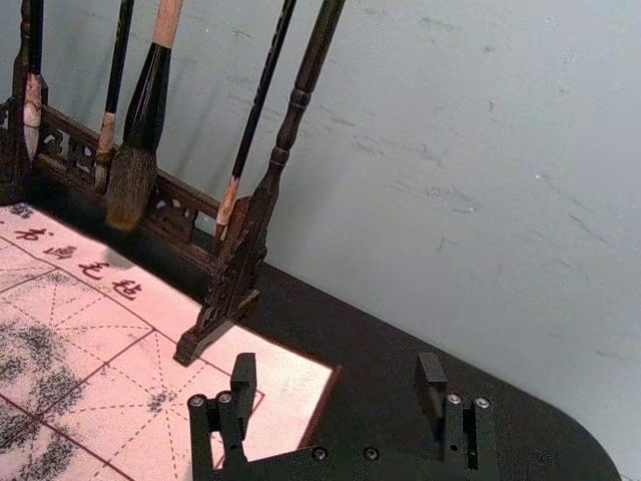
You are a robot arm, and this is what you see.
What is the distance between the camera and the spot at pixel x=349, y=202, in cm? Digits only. 40.5
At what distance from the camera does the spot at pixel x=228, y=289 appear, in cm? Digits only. 29.7
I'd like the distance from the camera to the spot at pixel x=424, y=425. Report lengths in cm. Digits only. 31.9
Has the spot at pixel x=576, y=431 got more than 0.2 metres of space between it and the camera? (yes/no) yes
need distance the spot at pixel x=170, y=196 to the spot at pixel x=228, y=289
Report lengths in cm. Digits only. 8.9
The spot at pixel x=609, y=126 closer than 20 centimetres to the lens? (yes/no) no
